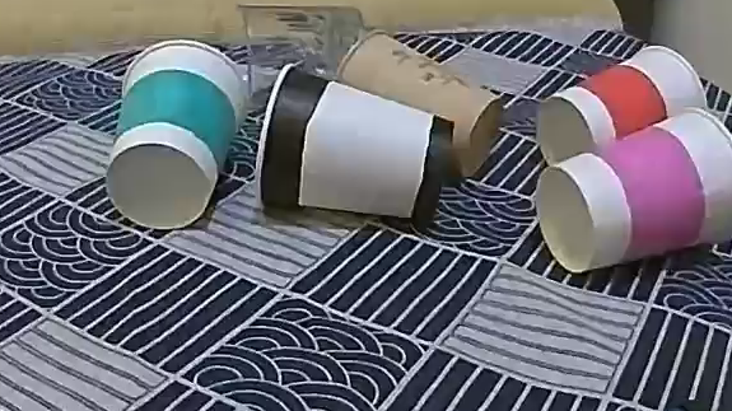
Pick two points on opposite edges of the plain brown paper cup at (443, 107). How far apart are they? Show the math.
Actual size ≈ 9.7 cm
Edges: (359, 41), (490, 144)
Apparent size = √((490 - 359)² + (144 - 41)²) = 167 px
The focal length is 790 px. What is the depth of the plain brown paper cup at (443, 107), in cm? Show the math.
Depth = focal length × actual size / apparent size = 790 × 9.7 / 167 = 45.9 cm
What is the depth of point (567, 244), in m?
0.371
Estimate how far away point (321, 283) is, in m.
0.361
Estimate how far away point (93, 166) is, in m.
0.451
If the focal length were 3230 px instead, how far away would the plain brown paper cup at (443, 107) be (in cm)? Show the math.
Depth = focal length × actual size / apparent size = 3230 × 9.7 / 167 = 187.6 cm
